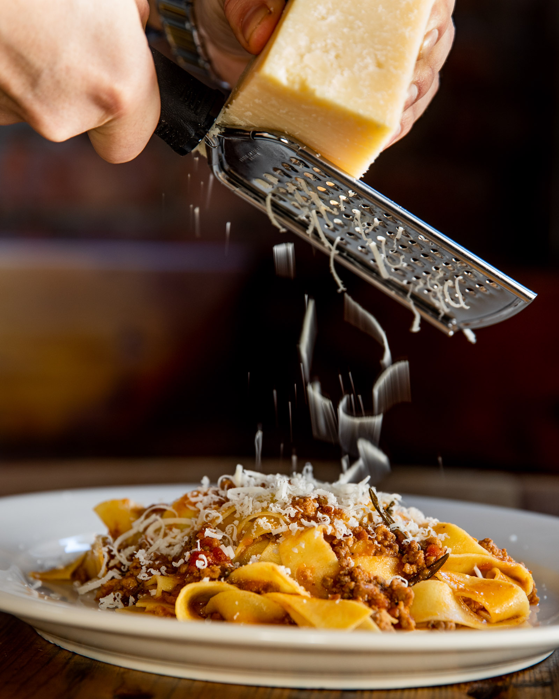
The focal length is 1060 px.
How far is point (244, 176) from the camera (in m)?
0.45
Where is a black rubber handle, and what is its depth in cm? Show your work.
Location: (183, 106)
Edges: (155, 49), (195, 146)
Apparent size = √((195 - 155)² + (146 - 49)²) = 105 px
Physical size ≈ 4.3 cm
Distance = focal length × physical size / apparent size = 1060 × 4.3 / 105 = 43.4 cm
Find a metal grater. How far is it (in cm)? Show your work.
Location: (336, 217)
Edges: (160, 94), (504, 318)
Apparent size = √((504 - 160)² + (318 - 94)²) = 411 px
Physical size ≈ 17.2 cm
Distance = focal length × physical size / apparent size = 1060 × 17.2 / 411 = 44.4 cm
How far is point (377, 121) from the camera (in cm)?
39.9
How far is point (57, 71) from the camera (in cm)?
37.7
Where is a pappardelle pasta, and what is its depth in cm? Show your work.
Location: (297, 559)
Edges: (35, 573), (531, 576)
Apparent size = √((531 - 35)² + (576 - 573)²) = 496 px
Physical size ≈ 20.4 cm
Distance = focal length × physical size / apparent size = 1060 × 20.4 / 496 = 43.6 cm
